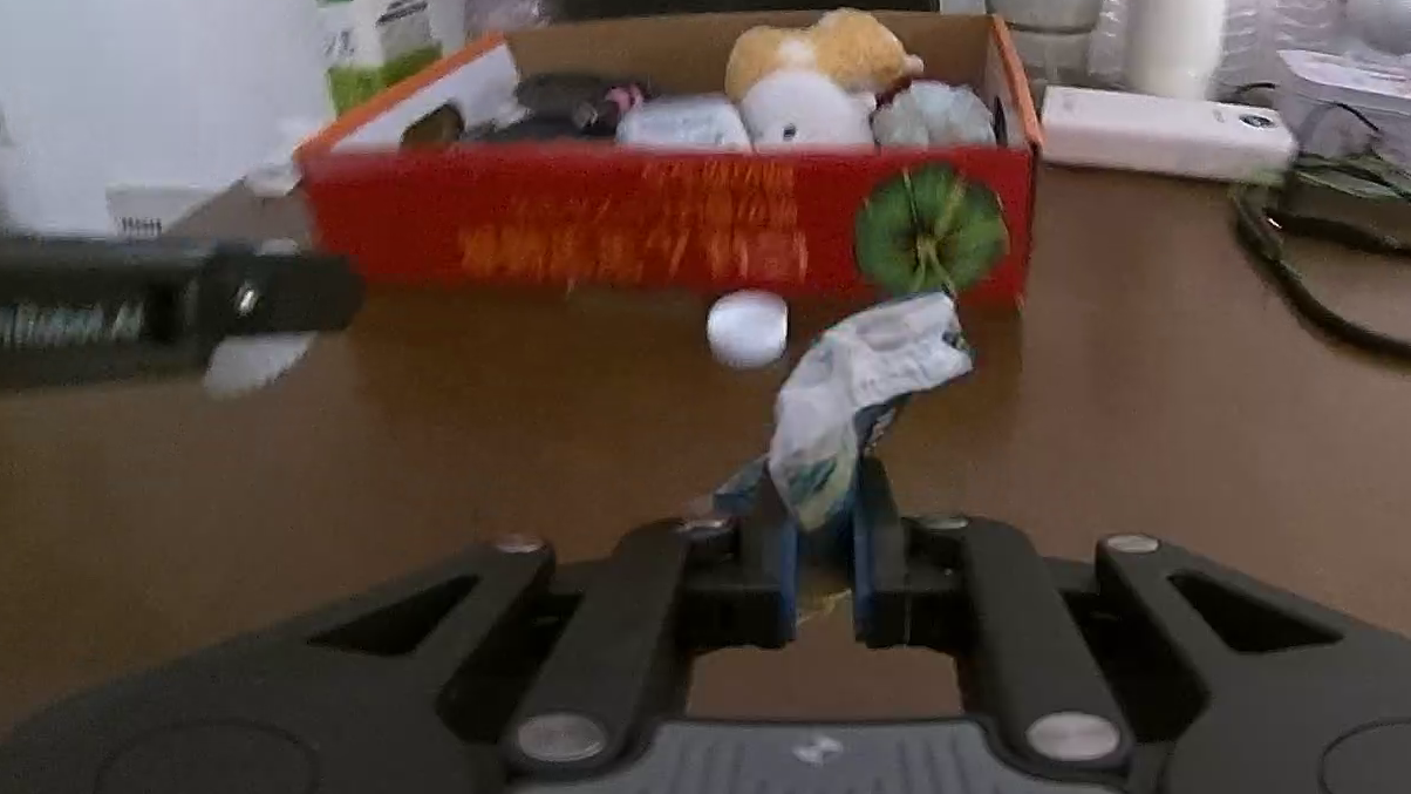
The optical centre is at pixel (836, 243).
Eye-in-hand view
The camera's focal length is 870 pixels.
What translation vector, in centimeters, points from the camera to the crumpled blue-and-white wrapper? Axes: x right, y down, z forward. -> (0.5, 1.4, 11.3)
